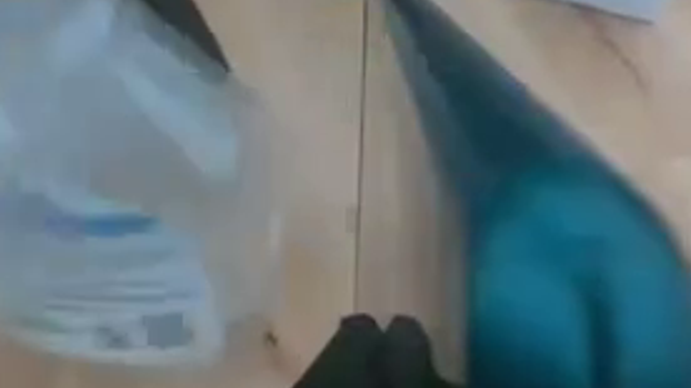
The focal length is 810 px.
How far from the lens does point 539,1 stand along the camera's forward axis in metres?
0.469

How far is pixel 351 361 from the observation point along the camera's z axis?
0.088m

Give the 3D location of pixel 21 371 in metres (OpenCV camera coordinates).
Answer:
(-0.126, 0.069, 0.310)

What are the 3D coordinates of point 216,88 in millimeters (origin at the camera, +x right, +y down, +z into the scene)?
(-40, -32, 251)

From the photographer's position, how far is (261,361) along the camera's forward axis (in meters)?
0.320

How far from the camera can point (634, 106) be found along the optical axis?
42.2 centimetres

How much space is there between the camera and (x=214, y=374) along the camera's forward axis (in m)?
0.315

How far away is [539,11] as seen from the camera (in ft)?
1.522

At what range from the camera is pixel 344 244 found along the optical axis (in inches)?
14.04

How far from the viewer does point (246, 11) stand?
1.468ft

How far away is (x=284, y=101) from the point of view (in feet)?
1.338
